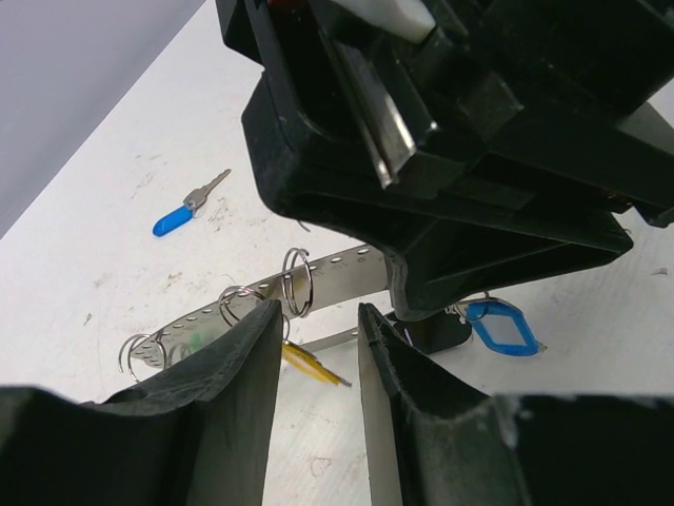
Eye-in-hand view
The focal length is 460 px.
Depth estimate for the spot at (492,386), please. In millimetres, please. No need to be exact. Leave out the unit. 222
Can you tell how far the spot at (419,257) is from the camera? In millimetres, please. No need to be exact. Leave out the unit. 112
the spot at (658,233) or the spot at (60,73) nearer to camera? spot at (658,233)
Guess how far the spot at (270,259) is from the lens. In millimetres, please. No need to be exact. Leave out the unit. 337
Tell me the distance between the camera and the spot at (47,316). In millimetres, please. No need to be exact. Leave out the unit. 432
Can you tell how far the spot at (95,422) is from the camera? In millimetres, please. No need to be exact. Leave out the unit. 41
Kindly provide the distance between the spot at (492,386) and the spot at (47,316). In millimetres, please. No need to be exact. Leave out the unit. 412
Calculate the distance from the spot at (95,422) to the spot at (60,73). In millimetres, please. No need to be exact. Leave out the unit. 714
